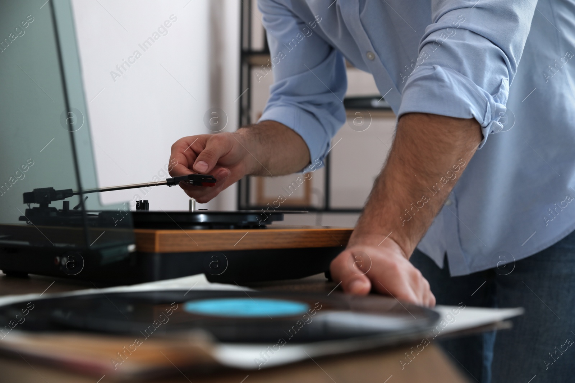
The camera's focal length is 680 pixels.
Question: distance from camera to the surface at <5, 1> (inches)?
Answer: ~33.7 in

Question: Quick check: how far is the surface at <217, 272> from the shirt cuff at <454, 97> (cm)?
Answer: ~36.3 cm

